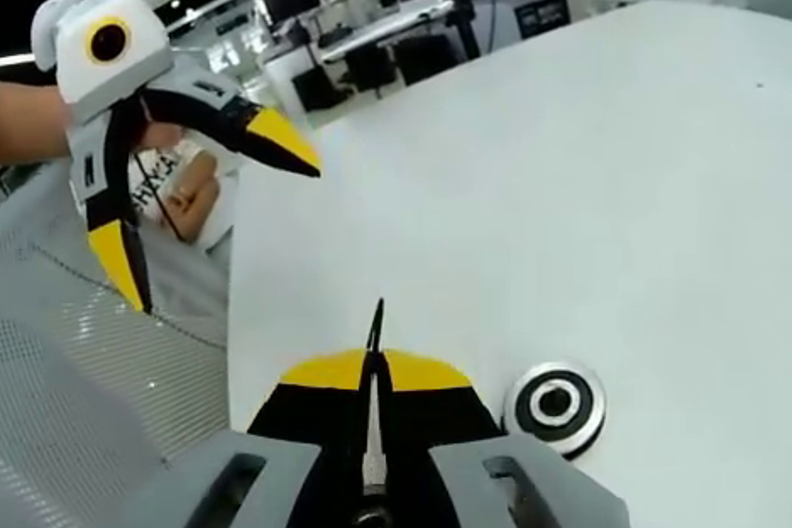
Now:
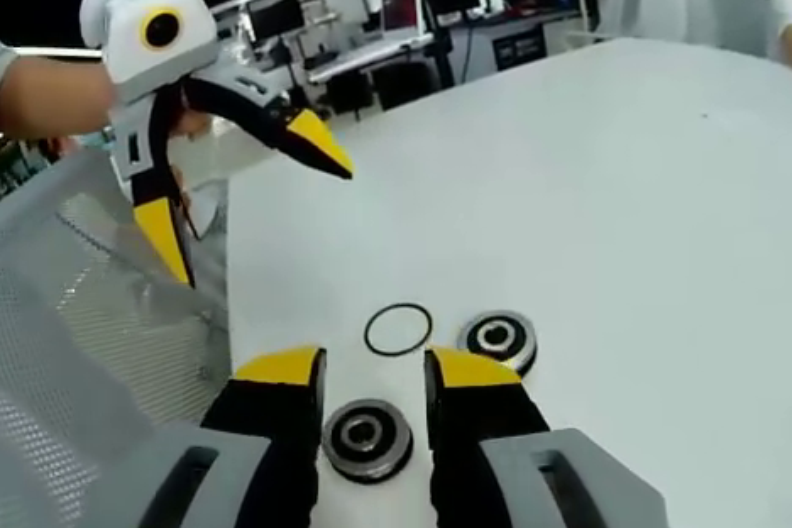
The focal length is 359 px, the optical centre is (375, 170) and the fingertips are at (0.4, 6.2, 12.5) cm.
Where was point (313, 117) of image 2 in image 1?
[278, 112]
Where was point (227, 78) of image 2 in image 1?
[185, 84]
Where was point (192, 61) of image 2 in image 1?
[145, 72]
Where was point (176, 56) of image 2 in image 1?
[127, 69]
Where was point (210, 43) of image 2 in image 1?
[162, 50]
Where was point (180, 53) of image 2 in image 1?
[131, 65]
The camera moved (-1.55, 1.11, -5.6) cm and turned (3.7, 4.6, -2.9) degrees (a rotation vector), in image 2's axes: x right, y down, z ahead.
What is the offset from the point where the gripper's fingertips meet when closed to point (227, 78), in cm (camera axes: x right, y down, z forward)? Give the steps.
Match in image 1: (185, 84)
Lens distortion: too large to triangulate
Estimated depth ~ 21.7 cm
Right of the camera ~ -9.8 cm
Down from the camera ~ -6.1 cm
Offset = (right, down, depth) - fingertips = (-9.8, -6.1, 21.7) - (0.4, 6.2, 12.5) = (-10.2, -12.3, 9.2) cm
Between the fingers? no
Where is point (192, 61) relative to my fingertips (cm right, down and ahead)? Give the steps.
Match in image 1: (145, 72)
Lens distortion: too large to triangulate
Estimated depth ~ 20.5 cm
Right of the camera ~ -12.0 cm
Down from the camera ~ -7.1 cm
Offset = (right, down, depth) - fingertips = (-12.0, -7.1, 20.5) - (0.4, 6.2, 12.5) = (-12.4, -13.3, 8.0) cm
Between the fingers? no
